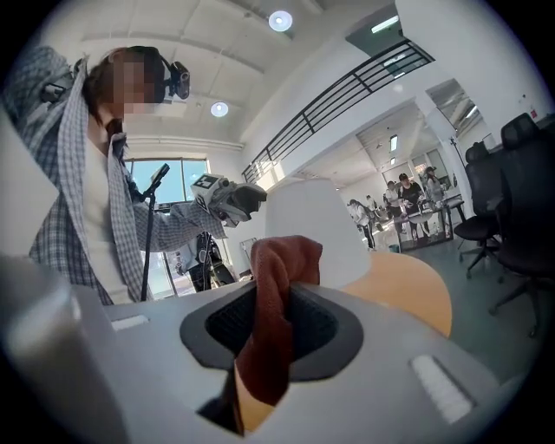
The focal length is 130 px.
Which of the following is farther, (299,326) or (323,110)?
(323,110)

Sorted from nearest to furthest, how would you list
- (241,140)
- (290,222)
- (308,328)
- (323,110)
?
(308,328) < (290,222) < (323,110) < (241,140)

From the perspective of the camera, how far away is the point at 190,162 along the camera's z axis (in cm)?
398.0

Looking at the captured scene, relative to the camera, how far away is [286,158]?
3269 mm

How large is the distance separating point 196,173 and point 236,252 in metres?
3.07

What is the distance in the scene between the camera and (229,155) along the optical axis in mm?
4711

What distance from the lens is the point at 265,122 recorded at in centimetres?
356.7

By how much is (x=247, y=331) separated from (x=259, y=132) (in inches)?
188.13

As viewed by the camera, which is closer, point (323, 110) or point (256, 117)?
point (323, 110)

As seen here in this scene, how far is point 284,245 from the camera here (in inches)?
4.27

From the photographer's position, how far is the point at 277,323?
86 mm

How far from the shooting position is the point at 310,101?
250.6cm

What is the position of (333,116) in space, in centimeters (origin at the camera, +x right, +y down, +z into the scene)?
(128.0, -222.6, 230.8)

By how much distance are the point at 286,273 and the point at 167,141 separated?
5.18m

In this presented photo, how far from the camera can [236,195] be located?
32.4cm

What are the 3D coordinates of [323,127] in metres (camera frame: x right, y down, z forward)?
(1.040, -1.939, 2.365)

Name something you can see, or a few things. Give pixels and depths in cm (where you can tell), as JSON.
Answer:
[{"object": "cloth", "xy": [273, 313], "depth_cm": 8.8}, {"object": "lamp", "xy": [312, 230]}]

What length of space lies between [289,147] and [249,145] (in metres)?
1.85
